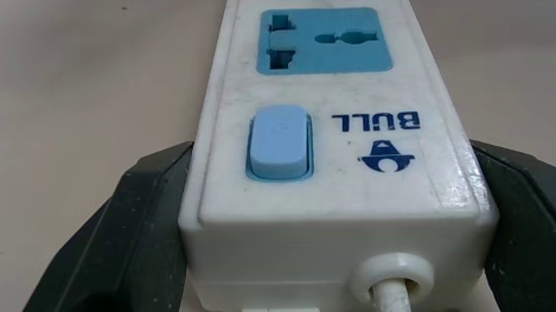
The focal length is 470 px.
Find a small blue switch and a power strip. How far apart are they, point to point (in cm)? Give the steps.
Small blue switch: at (280, 128), depth: about 9.2 cm
Power strip: at (336, 182), depth: about 8.6 cm
Gap across the image: about 1.4 cm
Depth gap = 9.2 - 8.6 = 0.6 cm
Straight-line distance = sqrt(gap across the image^2 + depth gap^2) = sqrt(1.4^2 + 0.6^2) = 1.5 cm
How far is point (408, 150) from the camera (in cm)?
9.1
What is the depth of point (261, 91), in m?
0.107
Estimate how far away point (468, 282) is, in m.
0.091
